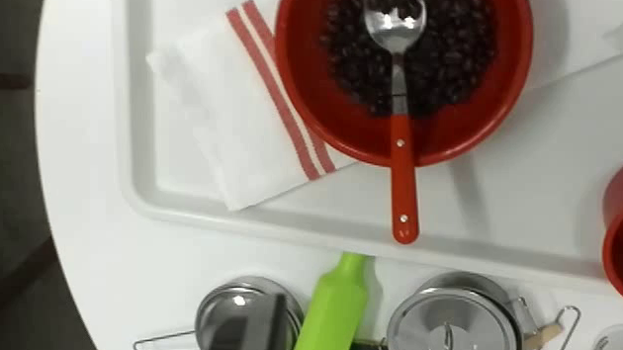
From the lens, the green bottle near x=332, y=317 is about 58.8 cm away.
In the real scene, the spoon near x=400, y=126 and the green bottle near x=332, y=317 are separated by 18.3 cm, point to point.
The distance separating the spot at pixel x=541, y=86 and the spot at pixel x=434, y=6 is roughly 9.4 cm.
